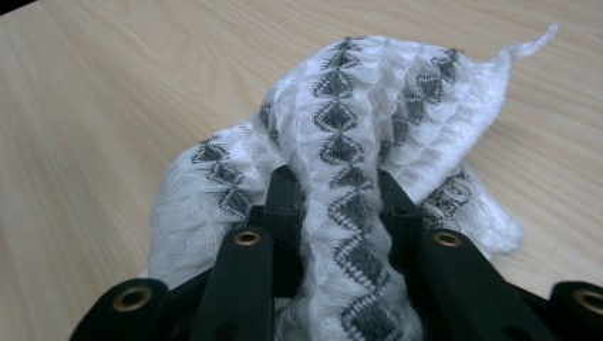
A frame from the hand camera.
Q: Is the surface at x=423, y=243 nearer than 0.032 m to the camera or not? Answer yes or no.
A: No
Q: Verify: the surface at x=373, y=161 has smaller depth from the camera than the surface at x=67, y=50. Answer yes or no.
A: Yes
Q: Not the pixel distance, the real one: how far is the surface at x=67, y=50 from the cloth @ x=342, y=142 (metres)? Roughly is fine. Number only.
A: 0.27
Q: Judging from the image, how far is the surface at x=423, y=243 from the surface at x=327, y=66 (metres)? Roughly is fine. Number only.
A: 0.05
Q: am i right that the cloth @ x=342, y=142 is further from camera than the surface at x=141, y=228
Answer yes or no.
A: No
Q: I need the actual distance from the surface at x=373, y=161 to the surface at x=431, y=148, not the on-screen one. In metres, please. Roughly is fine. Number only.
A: 0.03
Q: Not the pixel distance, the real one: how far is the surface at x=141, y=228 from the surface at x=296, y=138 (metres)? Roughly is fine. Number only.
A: 0.11
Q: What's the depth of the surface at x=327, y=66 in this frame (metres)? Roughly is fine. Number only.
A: 0.08
